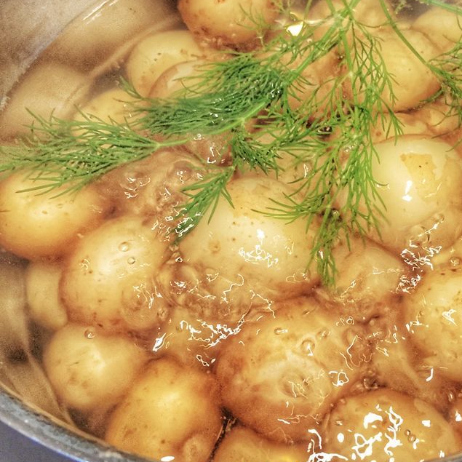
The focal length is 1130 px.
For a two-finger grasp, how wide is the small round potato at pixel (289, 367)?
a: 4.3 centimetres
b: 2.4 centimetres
a

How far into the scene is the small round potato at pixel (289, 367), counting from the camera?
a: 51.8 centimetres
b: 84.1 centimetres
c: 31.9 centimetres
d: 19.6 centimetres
c

